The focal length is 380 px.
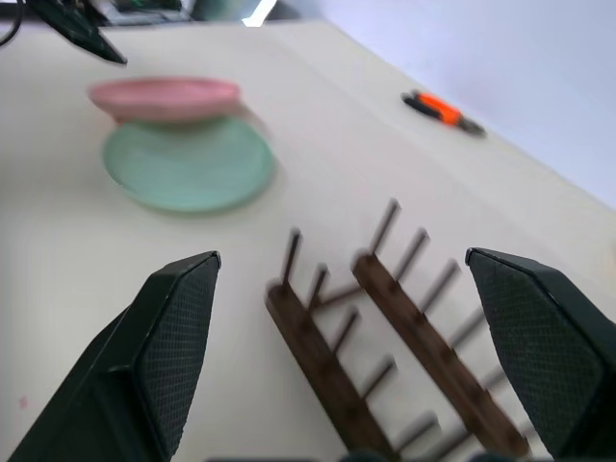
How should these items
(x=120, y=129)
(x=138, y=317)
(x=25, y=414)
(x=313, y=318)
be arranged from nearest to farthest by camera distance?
(x=138, y=317) → (x=25, y=414) → (x=313, y=318) → (x=120, y=129)

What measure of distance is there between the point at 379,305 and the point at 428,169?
10.32 inches

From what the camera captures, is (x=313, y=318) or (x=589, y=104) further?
(x=589, y=104)

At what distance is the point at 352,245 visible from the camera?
1.314 ft

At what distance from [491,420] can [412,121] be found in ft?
1.545

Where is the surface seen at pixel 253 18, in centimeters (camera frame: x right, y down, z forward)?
(-12.4, -52.4, 93.3)

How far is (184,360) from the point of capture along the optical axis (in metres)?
0.077

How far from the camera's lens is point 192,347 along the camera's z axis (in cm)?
8.2

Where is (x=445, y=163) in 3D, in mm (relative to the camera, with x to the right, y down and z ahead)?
(206, -99, 554)

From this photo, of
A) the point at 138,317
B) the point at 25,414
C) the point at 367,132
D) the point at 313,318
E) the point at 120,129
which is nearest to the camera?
the point at 138,317

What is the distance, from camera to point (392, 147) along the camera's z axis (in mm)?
557

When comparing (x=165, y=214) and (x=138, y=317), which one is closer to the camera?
(x=138, y=317)

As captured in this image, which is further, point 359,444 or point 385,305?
point 385,305

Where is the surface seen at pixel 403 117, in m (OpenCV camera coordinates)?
(0.165, -0.186, 0.626)

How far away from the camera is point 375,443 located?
258mm

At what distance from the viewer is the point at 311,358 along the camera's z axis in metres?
0.289

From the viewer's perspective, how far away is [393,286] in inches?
13.82

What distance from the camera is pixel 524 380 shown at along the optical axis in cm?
7.9

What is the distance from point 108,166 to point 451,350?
0.378 meters

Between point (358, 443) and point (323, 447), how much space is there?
0.96 inches

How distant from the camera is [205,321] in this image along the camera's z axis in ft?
0.302

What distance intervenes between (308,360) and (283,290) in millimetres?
64

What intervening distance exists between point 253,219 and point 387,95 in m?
0.407
